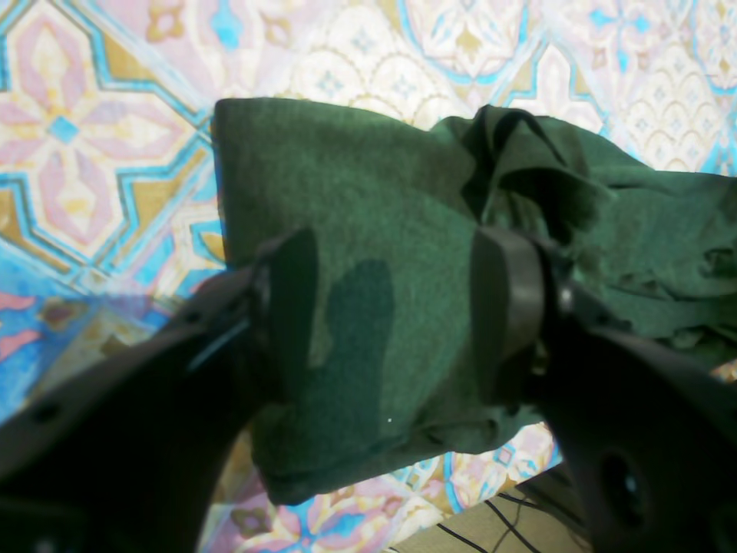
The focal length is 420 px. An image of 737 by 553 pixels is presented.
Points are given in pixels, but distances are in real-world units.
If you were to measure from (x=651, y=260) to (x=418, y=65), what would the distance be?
0.630 feet

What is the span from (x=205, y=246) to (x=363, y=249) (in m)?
0.07

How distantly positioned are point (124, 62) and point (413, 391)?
0.18m

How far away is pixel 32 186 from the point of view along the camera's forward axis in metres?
0.16

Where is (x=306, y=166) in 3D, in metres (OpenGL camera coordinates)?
(-0.023, 0.043, -0.166)

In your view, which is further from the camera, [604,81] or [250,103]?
[604,81]

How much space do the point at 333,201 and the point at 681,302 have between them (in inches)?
10.27

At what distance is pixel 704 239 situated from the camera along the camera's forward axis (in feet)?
0.91

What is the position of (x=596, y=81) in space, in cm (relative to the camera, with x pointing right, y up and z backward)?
(14.9, 12.7, -25.9)

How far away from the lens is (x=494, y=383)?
92mm

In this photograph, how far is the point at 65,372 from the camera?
0.17m

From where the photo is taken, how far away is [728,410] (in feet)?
0.17

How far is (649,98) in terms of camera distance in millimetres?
279

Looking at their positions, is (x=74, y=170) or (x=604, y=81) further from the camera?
(x=604, y=81)

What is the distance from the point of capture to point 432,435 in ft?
0.67

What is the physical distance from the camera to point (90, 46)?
165mm

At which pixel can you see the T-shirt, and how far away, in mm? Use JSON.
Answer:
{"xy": [386, 253], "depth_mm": 178}

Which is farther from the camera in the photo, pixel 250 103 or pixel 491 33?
pixel 491 33
